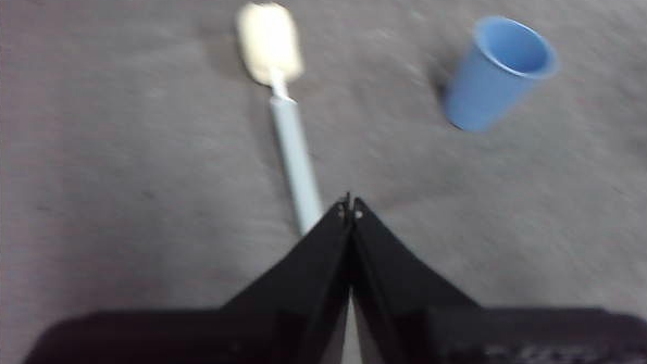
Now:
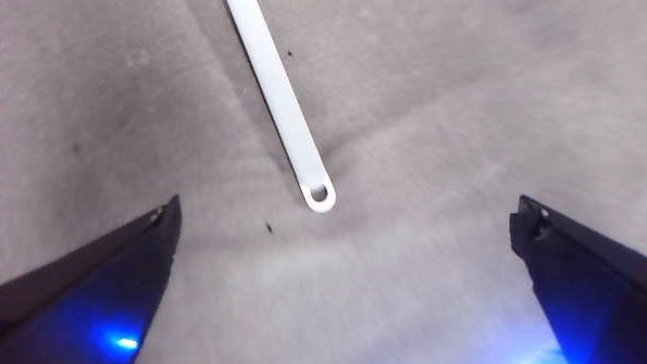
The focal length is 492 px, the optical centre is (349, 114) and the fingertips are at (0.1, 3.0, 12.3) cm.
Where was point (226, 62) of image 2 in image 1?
[265, 154]
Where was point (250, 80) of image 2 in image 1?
[279, 169]
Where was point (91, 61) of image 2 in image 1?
[173, 141]
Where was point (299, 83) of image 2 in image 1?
[318, 176]
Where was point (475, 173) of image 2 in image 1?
[443, 260]
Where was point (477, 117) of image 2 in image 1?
[450, 220]
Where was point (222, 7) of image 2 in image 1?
[270, 119]
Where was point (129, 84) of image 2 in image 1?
[195, 159]
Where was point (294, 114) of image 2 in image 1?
[309, 196]
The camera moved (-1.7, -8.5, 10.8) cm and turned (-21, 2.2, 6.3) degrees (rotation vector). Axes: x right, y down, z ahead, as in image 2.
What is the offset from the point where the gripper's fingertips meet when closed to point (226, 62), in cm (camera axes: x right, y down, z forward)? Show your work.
Match in image 1: (265, 154)
Lens distortion: small
Corrected for the turn = (265, 154) rotated by (21, -2.2, -6.3) degrees = (237, -20)
Disparity in y = -20 - 62 = -82 px
Pixels from centre = -20 - 114 = -134 px
Depth = (focal length · move down - pixels from centre · move ahead) / disparity = (492 · (-8.5) - (-134) · 10.8) / (-82) = (-4182 - (-1447.2)) / (-82) = -2734.8 / (-82) = 33.4 cm
Right of the camera = (x - centre x) · depth / focal length = (226 - 349) · 33.4 / 492 = -8.3 cm
Down from the camera = (y - centre y) · depth / focal length = (62 - 114) · 33.4 / 492 = -3.5 cm
Offset = (right, down, depth) - fingertips = (-8.3, -3.5, 33.4) - (0.1, 3.0, 12.3) = (-8.4, -6.5, 21.1) cm
Between the fingers? no
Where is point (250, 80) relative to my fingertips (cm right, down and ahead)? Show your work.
Match in image 1: (279, 169)
Lens distortion: small
Corrected for the turn = (279, 169) rotated by (21, -2.2, -6.3) degrees = (254, -5)
Disparity in y = -5 - 80 = -85 px
Pixels from centre = -5 - 114 = -119 px
Depth = (focal length · move down - pixels from centre · move ahead) / disparity = (492 · (-8.5) - (-119) · 10.8) / (-85) = (-4182 - (-1285.2)) / (-85) = -2896.8 / (-85) = 34.1 cm
Right of the camera = (x - centre x) · depth / focal length = (250 - 349) · 34.1 / 492 = -6.9 cm
Down from the camera = (y - centre y) · depth / focal length = (80 - 114) · 34.1 / 492 = -2.4 cm
Offset = (right, down, depth) - fingertips = (-6.9, -2.4, 34.1) - (0.1, 3.0, 12.3) = (-7.0, -5.4, 21.8) cm
Between the fingers? no
